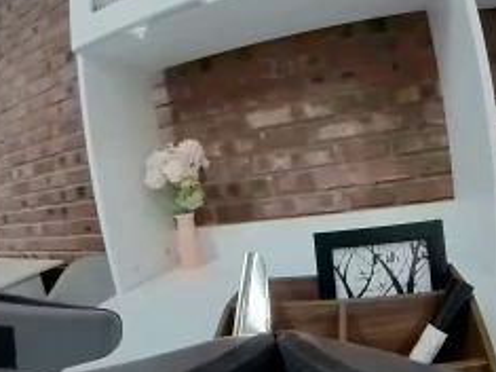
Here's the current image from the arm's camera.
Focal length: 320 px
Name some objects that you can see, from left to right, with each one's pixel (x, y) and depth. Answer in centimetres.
gray chair: [87, 282]; 83.9 cm
white flower bouquet: [178, 168]; 62.8 cm
pink vase: [188, 246]; 72.8 cm
black framed tree picture: [408, 258]; 25.9 cm

